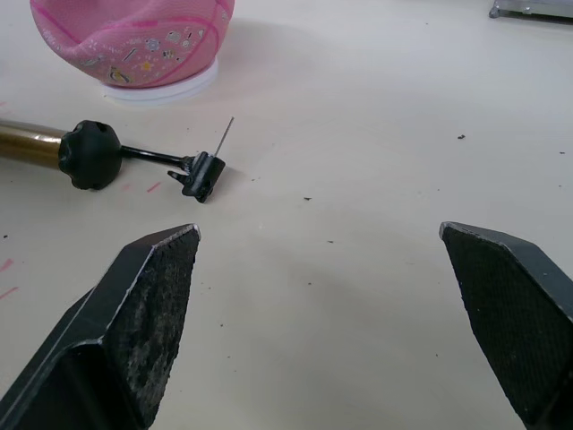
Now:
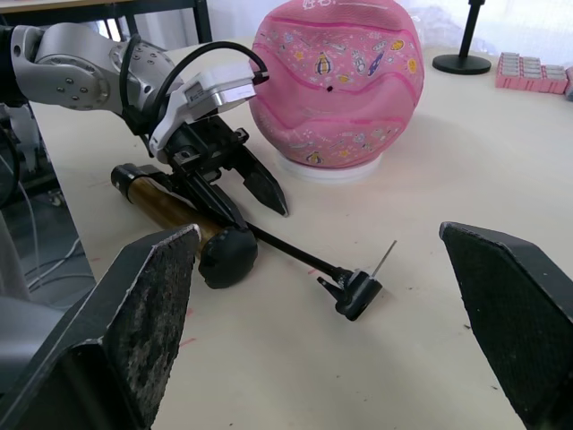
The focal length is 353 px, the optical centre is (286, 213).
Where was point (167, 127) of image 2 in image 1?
out of view
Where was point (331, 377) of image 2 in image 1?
hidden
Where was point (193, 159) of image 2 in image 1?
out of view
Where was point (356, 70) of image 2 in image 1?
out of view
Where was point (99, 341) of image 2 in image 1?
on the gripper
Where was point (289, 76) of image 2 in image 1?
out of view
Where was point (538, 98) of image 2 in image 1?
out of view
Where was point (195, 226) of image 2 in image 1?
on the gripper
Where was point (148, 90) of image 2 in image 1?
out of view
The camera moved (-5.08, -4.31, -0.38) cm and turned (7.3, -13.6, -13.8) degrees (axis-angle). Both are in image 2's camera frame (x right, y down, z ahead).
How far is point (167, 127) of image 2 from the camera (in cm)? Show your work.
Same point in image 1: out of view, so can't triangulate
Depth: about 27.6 cm
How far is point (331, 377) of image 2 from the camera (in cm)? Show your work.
Same point in image 1: hidden, so can't triangulate
Depth: about 19.1 cm
